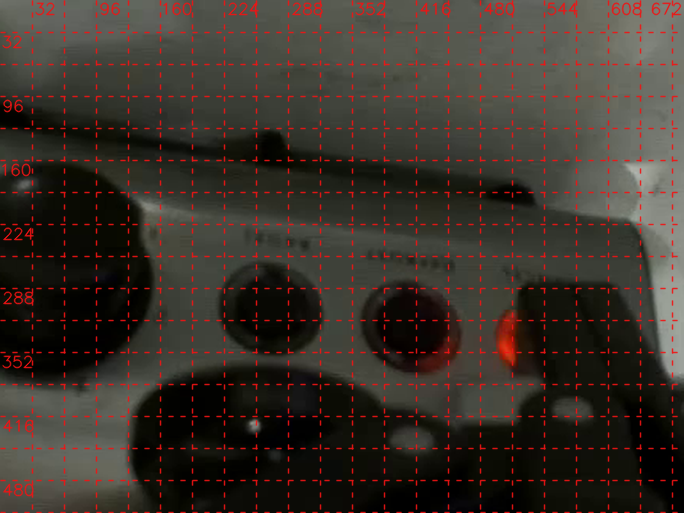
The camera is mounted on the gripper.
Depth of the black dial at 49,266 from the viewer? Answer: Approx. 6.1 inches
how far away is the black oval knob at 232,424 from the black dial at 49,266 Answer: Approx. 1.3 inches
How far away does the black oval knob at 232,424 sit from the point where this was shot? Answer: Approx. 6.3 inches
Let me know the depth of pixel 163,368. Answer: Approx. 6.7 inches
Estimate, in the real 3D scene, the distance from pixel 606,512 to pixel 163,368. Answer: Approx. 3.4 inches
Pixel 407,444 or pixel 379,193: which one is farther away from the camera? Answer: Pixel 379,193
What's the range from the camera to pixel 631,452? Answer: Approx. 4.6 inches
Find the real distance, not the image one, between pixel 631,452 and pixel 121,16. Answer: Approx. 4.9 inches
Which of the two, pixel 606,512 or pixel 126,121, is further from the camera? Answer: Pixel 126,121
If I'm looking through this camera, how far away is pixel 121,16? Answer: Approx. 7.8 inches
